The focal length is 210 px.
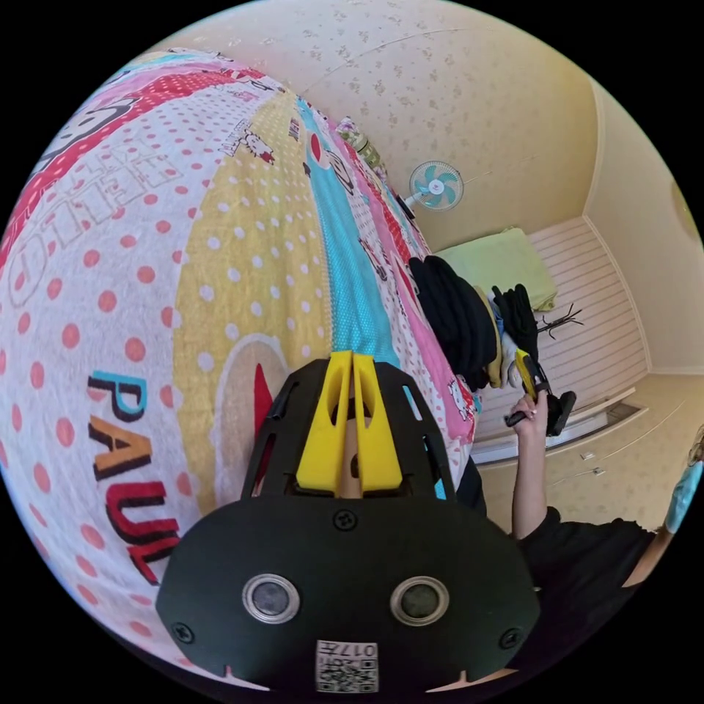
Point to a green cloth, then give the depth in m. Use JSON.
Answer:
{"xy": [506, 264], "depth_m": 1.482}

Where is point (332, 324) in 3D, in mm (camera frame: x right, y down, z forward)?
(-18, -28, 161)

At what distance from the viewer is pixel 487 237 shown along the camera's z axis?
61.86 inches

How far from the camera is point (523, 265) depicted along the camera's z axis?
1.413 m

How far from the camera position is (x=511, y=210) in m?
1.269

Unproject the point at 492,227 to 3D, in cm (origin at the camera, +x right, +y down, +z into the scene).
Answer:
(131.4, -127.4, 148.5)

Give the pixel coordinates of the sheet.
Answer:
(242, 242)

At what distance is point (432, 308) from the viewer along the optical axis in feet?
1.458

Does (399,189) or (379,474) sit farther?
(399,189)

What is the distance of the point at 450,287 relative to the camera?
0.440 meters

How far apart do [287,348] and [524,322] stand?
0.725 meters

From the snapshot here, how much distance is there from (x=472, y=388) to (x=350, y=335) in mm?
614

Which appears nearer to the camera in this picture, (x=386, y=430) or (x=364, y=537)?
(x=364, y=537)

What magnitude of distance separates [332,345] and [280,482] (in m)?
0.111

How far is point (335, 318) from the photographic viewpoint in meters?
0.166

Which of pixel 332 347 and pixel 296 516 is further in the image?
pixel 332 347

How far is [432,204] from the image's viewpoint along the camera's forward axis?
103.8 centimetres

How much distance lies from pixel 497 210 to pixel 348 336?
2.144 metres

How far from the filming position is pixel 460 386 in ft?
1.307
